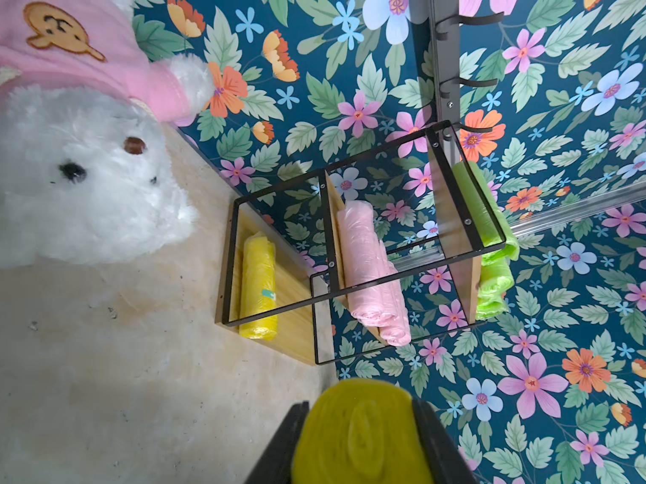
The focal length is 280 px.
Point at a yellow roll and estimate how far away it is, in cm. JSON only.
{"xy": [359, 459], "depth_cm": 6.7}
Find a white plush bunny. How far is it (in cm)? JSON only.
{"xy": [76, 193], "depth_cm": 18.3}
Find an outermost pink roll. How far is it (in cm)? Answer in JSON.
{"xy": [362, 251], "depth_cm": 37.9}
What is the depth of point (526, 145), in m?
0.59
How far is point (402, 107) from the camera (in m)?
0.49
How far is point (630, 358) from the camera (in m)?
0.64
